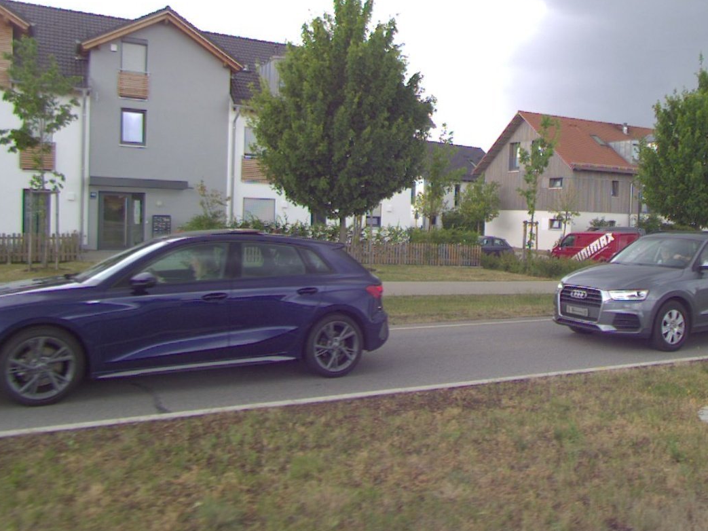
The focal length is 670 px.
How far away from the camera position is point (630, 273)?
347 inches

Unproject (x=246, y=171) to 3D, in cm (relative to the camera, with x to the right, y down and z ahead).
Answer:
(-451, -385, 2874)

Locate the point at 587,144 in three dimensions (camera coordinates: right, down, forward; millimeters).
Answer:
(17154, -8539, 47289)

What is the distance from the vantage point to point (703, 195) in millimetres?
19281

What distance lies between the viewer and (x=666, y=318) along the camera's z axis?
8531mm

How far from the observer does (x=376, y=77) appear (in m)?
13.6

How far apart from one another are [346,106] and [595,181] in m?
37.1

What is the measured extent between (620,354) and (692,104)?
14.2 m

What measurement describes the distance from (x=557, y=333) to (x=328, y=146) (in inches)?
253

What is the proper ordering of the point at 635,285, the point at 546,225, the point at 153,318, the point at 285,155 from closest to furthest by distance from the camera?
the point at 153,318 → the point at 635,285 → the point at 285,155 → the point at 546,225

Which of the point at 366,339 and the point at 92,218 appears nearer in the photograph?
the point at 366,339

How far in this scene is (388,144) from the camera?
1386 centimetres

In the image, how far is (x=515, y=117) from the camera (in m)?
50.1

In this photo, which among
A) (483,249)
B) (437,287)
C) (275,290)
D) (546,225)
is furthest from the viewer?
(546,225)

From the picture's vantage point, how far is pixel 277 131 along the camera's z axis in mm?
14444

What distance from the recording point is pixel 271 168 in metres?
15.1

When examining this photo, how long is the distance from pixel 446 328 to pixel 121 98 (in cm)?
2105

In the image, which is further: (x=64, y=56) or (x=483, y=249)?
(x=483, y=249)

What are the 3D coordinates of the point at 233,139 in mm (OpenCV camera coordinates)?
(-5016, -5102, 28468)

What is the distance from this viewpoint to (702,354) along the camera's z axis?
7.28m

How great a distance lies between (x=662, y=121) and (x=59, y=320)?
1919 centimetres

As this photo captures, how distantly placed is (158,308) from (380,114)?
859 centimetres
